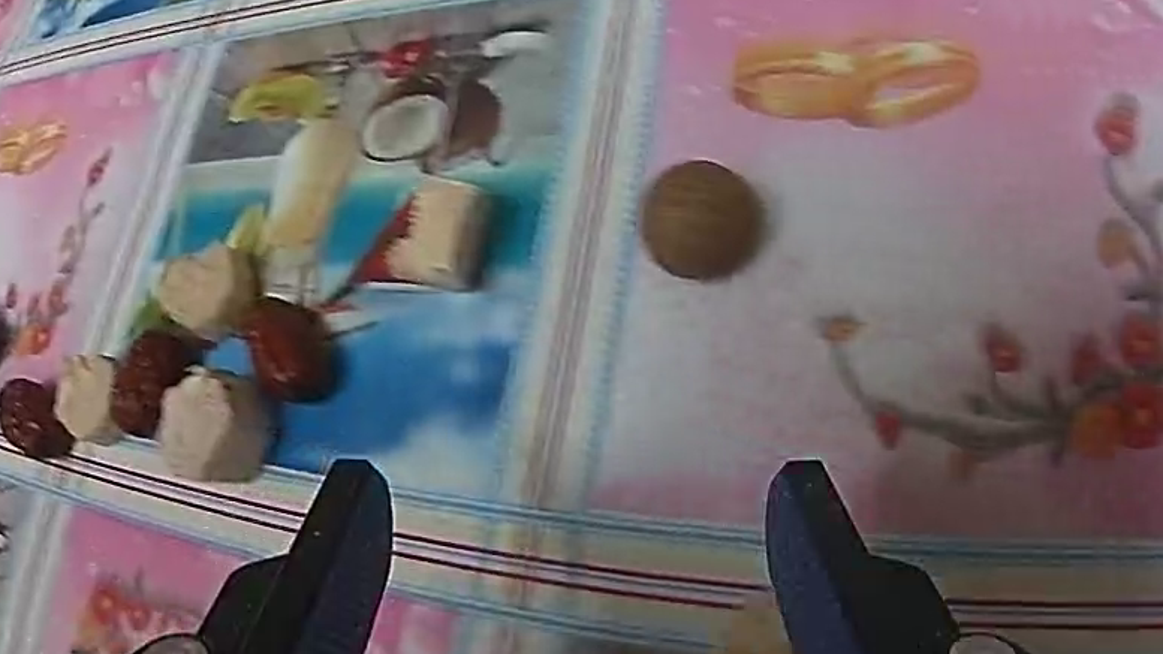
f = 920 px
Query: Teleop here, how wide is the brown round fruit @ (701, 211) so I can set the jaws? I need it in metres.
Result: Close to 0.024 metres.
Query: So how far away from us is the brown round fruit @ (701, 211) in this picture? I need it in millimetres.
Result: It's roughly 169 millimetres from the lens.
